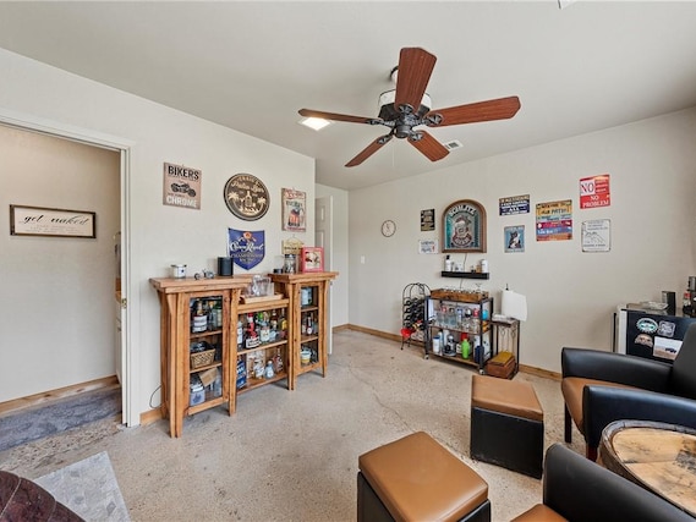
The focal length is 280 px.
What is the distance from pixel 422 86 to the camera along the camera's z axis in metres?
1.45

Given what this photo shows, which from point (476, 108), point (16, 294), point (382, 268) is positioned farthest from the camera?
point (382, 268)

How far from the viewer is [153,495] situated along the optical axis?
1.59m

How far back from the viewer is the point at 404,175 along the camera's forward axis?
426cm

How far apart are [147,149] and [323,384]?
2686 millimetres

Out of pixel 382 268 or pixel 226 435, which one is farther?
pixel 382 268

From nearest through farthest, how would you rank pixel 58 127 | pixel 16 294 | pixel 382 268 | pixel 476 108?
pixel 476 108 → pixel 58 127 → pixel 16 294 → pixel 382 268

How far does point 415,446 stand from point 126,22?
2.66 meters

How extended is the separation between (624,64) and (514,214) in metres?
1.69

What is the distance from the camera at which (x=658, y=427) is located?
1.16 metres

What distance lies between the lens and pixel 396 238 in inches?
177

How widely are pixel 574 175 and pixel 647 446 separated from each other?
2731 millimetres

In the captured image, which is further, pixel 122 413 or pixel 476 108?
pixel 122 413

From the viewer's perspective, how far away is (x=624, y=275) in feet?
8.73

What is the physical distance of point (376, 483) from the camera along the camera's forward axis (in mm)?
1135

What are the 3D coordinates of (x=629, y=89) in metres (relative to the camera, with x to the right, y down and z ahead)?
(2.12, -1.29, 2.07)

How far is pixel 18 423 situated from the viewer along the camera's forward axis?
2.27 m

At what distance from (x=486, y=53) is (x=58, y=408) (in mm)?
4342

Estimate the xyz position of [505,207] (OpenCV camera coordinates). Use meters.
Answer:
(1.93, -0.65, 3.38)

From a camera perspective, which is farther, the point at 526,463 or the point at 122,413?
the point at 122,413

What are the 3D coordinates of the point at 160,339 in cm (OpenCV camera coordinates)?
(-156, 66, 236)

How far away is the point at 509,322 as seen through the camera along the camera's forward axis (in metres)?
3.13

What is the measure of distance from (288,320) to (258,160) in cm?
173
